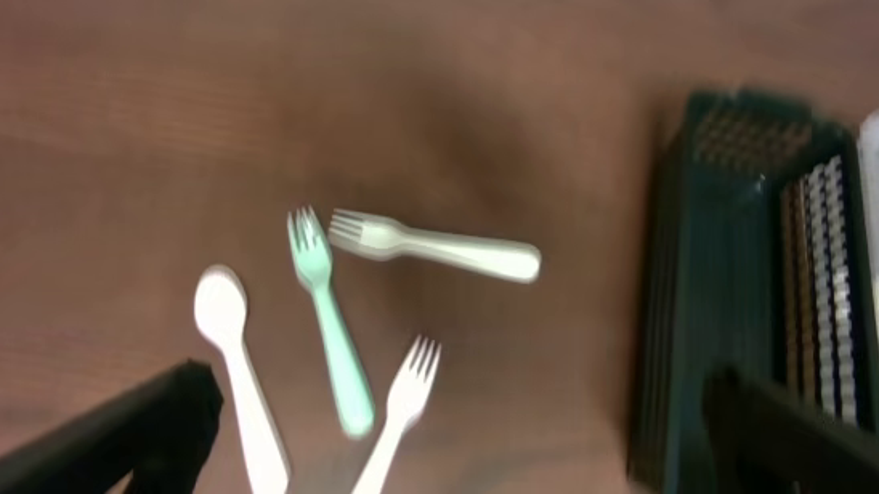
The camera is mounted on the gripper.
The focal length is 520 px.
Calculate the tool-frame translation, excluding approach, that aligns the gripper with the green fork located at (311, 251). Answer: 108 mm left and 129 mm down
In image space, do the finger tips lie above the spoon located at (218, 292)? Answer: No
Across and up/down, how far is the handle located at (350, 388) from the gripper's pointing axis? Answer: 72 mm left and 196 mm down
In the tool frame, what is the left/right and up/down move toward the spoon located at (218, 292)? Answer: 170 mm left and 147 mm down
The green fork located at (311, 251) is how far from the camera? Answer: About 388 mm
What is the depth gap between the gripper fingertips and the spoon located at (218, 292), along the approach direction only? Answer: About 235 mm
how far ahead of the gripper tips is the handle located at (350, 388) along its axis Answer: About 193 mm
